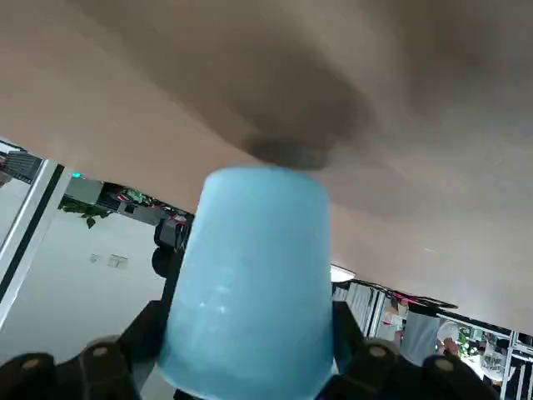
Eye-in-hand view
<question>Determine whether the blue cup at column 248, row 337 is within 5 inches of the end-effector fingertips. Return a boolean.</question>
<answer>true</answer>
